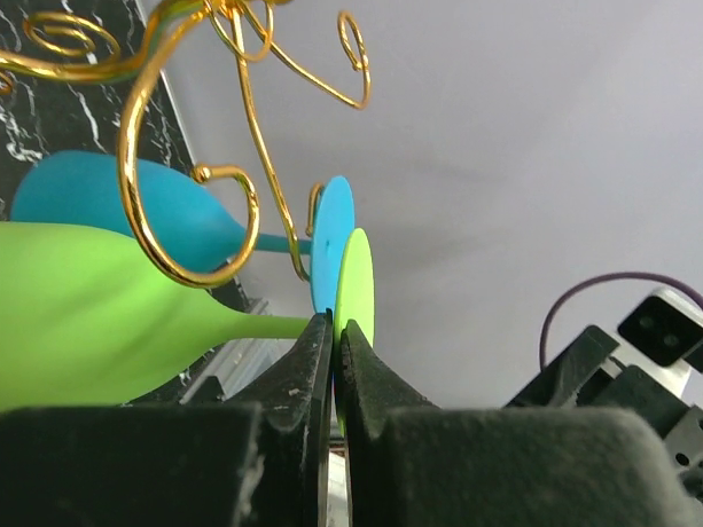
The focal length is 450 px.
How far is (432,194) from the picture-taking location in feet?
2.032

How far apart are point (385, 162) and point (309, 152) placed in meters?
0.111

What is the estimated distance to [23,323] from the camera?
0.125 m

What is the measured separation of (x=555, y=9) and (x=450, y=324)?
44.7 centimetres

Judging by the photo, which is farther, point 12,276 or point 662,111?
point 662,111

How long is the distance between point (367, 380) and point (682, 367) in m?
0.322

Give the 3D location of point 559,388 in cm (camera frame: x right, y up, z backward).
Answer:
(13.3, -8.0, -28.8)

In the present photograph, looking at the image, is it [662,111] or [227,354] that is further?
[227,354]

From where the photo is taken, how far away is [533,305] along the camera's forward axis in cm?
67.0

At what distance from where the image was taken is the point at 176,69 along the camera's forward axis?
0.619 m

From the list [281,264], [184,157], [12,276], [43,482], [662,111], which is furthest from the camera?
[281,264]

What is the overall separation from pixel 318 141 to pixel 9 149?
0.356m

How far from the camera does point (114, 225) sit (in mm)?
220

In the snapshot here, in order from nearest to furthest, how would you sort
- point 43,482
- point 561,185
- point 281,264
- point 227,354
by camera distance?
1. point 43,482
2. point 561,185
3. point 227,354
4. point 281,264

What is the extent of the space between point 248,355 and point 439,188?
0.411 metres

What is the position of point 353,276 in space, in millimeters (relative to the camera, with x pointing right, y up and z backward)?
(1, -4, -151)

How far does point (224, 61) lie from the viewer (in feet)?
1.989

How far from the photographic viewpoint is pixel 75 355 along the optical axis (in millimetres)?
131

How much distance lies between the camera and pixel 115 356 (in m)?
0.138

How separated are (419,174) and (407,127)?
64 mm

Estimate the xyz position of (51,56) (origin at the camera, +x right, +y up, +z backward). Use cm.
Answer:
(-30.2, 20.8, -43.9)

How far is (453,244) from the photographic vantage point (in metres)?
0.650

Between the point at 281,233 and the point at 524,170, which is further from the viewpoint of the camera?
the point at 281,233
